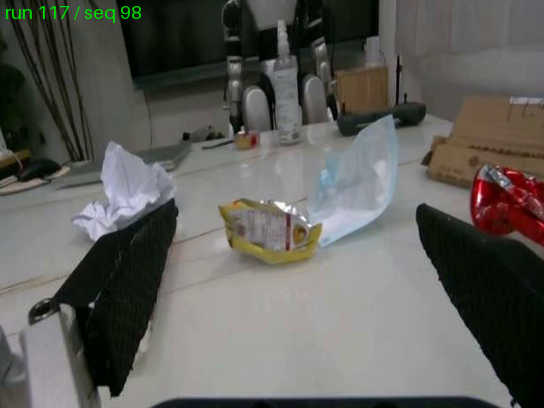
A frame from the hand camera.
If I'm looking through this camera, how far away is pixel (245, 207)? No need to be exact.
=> 0.3 metres
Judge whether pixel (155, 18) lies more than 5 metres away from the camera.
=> Nope
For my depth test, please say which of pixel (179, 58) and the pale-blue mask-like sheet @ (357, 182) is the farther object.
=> Pixel (179, 58)
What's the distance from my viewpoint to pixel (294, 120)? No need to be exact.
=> 0.7 metres
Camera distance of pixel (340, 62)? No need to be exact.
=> 2.3 metres
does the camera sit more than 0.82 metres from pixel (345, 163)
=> Nope
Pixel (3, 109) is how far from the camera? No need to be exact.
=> 2.2 metres
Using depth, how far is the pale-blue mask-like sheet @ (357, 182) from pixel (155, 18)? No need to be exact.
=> 2.3 metres
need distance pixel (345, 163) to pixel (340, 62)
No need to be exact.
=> 2.2 metres
